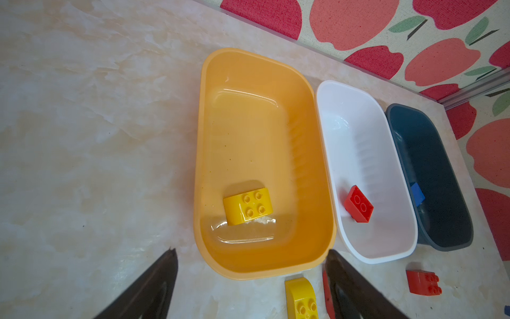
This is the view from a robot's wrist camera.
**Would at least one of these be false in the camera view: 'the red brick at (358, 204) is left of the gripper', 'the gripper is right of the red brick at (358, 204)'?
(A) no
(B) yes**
(B) yes

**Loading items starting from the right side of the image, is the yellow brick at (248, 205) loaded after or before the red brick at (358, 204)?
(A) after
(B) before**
(A) after

